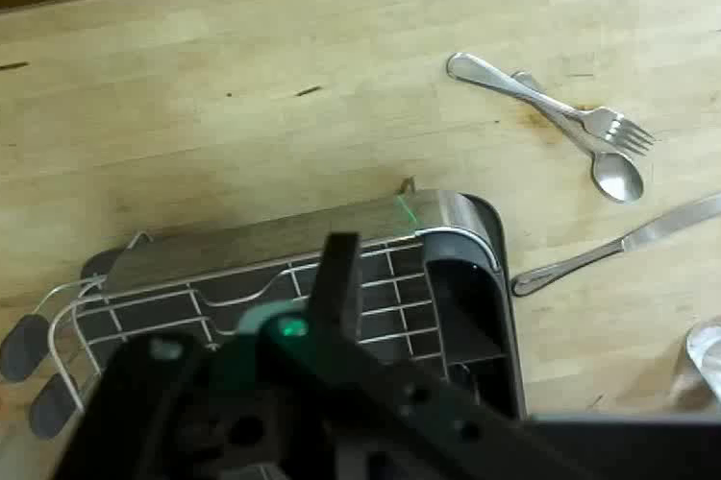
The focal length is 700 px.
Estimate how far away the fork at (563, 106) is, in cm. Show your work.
Physical span ≈ 20.3 cm
Endpoints: (449, 58), (652, 144)
Span in the image = sqrt((652 - 449)^2 + (144 - 58)^2) = 220 px
Depth = focal length * physical span / span in the image = 700 * 20.3 / 220 = 64.6 cm
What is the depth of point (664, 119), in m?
0.631
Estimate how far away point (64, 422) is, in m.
0.576
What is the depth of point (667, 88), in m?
0.618
